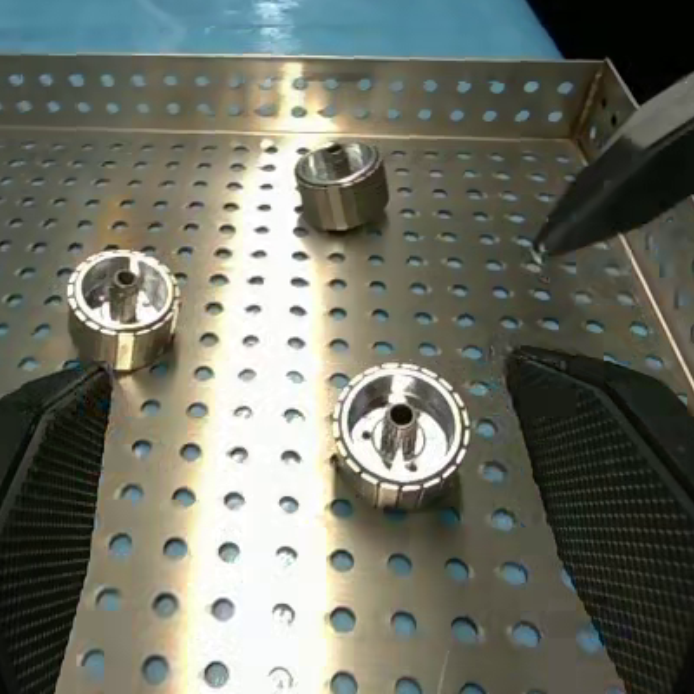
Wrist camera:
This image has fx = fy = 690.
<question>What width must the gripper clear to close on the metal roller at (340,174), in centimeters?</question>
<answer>3.3 centimeters.</answer>
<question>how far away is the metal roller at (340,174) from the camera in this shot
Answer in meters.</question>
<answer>0.272 meters.</answer>
